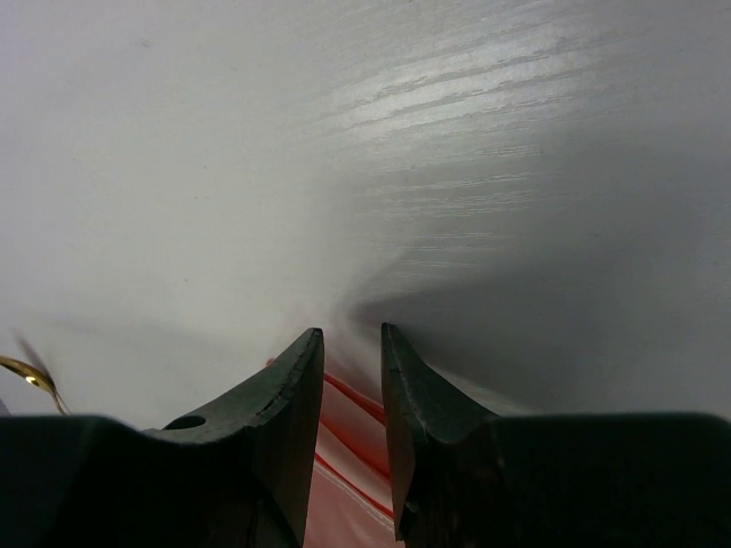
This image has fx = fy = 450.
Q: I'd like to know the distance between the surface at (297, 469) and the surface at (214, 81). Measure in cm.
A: 12.3
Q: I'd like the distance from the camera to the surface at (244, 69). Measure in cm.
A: 13.8
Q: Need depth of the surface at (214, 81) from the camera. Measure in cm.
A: 14.8
